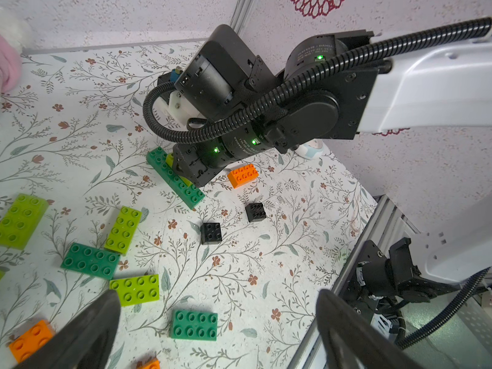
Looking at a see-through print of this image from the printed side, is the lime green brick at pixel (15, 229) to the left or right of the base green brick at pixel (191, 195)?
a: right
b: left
b
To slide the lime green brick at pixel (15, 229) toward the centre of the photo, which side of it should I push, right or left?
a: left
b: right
a
